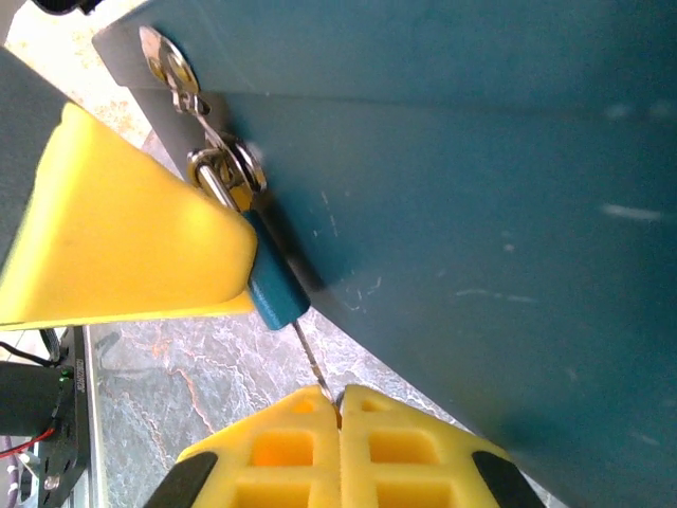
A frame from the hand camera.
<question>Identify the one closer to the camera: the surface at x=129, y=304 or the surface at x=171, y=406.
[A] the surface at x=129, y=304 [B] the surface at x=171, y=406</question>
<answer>A</answer>
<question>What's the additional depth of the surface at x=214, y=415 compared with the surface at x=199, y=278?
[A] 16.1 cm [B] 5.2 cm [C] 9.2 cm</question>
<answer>A</answer>
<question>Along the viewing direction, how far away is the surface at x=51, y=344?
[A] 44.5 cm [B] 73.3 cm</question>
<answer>A</answer>
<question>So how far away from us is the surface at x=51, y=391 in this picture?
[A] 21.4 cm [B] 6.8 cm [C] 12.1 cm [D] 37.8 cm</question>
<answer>D</answer>
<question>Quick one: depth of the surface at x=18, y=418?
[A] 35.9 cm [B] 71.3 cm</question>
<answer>A</answer>
